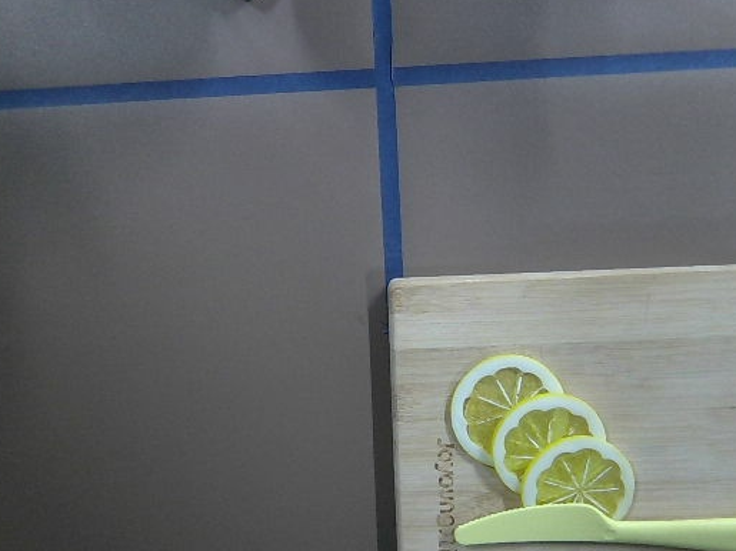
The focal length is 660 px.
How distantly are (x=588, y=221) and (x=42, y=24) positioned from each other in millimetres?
308

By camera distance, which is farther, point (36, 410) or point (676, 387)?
point (36, 410)

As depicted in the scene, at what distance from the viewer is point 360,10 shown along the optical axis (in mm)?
351

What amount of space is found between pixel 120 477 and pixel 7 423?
0.069 m

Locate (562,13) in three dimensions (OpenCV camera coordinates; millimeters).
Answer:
(101, -136, 349)

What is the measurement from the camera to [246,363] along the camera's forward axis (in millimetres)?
360

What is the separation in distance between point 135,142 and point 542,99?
8.53 inches

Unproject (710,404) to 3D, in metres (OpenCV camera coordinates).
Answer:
(0.177, 0.067, 0.341)

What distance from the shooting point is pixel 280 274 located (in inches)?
14.09

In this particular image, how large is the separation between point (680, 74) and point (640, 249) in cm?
9.3

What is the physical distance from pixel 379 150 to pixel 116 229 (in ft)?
0.483

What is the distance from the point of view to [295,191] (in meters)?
0.356

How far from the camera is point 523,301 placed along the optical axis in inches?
13.43

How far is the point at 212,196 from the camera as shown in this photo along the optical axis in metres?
0.357

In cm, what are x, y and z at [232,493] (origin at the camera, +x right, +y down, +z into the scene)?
(-7.5, 12.0, 36.3)

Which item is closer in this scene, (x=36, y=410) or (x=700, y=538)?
(x=700, y=538)

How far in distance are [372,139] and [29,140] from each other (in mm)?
184

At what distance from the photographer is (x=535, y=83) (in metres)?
0.351

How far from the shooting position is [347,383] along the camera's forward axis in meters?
0.359

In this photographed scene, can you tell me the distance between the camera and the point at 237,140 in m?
0.355
